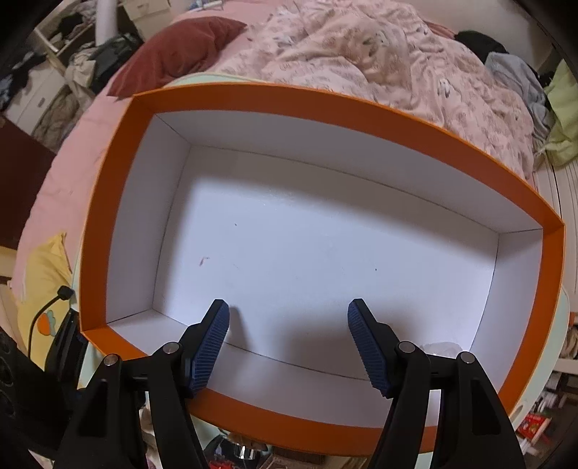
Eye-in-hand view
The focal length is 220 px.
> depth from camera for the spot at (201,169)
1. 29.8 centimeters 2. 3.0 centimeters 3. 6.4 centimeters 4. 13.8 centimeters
4. 13.8 centimeters
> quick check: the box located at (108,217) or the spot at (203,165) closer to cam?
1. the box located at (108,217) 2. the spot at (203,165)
1. the box located at (108,217)
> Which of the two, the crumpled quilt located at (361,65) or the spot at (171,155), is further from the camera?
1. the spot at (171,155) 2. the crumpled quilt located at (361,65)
2. the crumpled quilt located at (361,65)
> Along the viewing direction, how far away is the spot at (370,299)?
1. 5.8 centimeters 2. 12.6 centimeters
2. 12.6 centimeters
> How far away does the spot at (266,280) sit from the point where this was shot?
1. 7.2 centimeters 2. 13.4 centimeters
2. 13.4 centimeters
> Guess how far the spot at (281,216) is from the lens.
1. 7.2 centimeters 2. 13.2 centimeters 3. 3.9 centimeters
2. 13.2 centimeters
